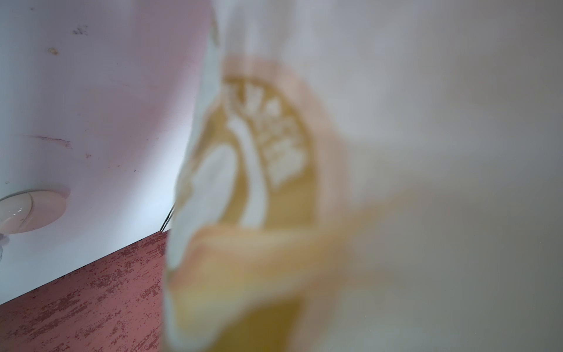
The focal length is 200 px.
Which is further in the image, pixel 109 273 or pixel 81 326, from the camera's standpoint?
pixel 109 273

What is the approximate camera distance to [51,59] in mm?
132

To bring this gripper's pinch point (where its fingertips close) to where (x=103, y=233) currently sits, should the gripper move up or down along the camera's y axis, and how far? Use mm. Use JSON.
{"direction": "down", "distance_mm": 50}

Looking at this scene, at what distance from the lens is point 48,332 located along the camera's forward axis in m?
0.365

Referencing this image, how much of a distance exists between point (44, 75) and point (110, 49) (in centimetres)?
4.4

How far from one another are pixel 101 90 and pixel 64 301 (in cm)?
47.5

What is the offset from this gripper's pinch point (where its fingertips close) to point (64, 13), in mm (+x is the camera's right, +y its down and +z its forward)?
(-131, -141, 25)

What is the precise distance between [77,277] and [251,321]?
0.575 meters

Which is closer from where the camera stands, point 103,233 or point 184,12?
point 184,12

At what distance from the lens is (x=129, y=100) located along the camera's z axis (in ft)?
0.621

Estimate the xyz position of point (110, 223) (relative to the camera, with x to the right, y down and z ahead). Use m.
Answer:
(-0.286, 0.081, 0.335)

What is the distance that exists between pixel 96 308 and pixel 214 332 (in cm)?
53.3

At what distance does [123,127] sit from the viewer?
8.18 inches

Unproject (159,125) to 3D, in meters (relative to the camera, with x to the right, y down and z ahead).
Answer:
(-0.144, -0.053, 0.240)

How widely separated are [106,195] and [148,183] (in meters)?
0.054

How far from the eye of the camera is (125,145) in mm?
228

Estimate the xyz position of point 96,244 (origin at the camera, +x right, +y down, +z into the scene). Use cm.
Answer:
(-33.1, 12.2, 35.9)

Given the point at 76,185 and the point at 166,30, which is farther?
the point at 76,185

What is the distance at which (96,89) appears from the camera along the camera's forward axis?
0.537 feet

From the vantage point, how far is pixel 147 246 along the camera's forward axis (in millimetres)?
545

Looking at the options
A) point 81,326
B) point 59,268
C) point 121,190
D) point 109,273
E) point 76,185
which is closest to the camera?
point 76,185

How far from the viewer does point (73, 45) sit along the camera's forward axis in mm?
134

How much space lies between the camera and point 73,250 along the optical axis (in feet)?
1.064

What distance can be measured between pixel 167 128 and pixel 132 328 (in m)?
0.454

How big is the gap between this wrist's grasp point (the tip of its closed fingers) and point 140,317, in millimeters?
546

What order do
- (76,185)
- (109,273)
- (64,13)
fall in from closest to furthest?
1. (64,13)
2. (76,185)
3. (109,273)
